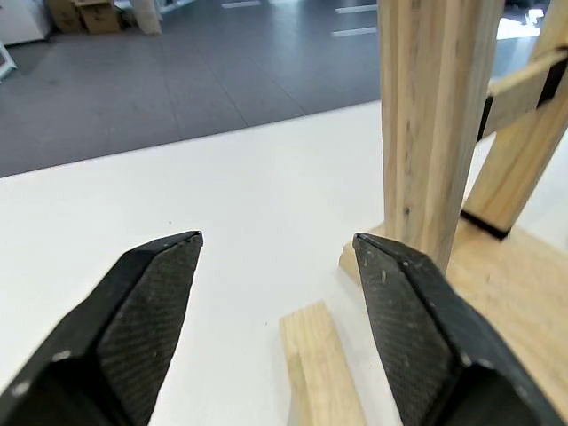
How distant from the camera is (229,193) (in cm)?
33.0

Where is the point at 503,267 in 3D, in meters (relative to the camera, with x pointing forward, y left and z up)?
(0.211, -0.172, -0.032)

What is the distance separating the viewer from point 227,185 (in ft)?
1.117

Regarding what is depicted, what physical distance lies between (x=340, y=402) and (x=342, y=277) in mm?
104

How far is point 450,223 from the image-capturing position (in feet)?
0.483

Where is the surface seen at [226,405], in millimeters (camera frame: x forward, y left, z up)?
(175, 37, -116)

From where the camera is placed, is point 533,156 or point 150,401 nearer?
point 150,401

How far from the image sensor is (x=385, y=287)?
73 millimetres

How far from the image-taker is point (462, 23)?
8.9 cm

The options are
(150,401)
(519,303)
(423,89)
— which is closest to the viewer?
(150,401)

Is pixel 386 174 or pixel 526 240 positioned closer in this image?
pixel 386 174

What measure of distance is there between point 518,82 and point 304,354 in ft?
0.668

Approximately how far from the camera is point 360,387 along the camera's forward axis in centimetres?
17.2

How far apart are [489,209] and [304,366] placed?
0.641ft

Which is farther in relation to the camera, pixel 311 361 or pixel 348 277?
pixel 348 277

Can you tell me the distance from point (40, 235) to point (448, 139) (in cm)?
37.9

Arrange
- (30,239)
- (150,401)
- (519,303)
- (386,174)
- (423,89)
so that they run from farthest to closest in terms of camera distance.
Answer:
(30,239), (519,303), (386,174), (423,89), (150,401)

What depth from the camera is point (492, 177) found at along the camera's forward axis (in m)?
0.214

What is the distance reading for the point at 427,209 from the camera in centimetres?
13.8

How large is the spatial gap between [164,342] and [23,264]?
29.6 centimetres

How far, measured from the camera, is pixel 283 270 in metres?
0.247

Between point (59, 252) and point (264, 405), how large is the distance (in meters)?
0.251

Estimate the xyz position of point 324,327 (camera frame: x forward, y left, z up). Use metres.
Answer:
(0.185, -0.028, -0.069)
